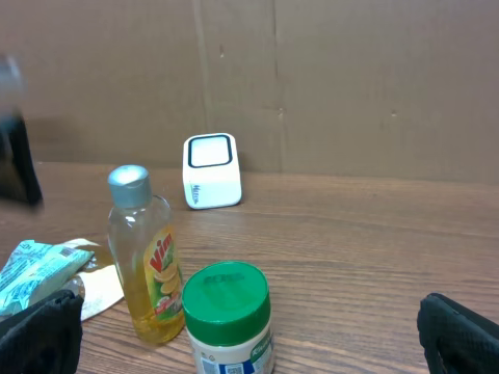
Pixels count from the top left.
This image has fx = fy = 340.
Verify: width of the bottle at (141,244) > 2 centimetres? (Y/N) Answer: Y
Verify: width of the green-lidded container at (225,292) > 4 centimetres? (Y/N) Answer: Y
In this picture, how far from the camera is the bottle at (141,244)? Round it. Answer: 27 centimetres
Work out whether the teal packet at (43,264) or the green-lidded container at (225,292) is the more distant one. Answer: the teal packet
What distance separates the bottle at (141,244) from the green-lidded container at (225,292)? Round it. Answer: 8 centimetres
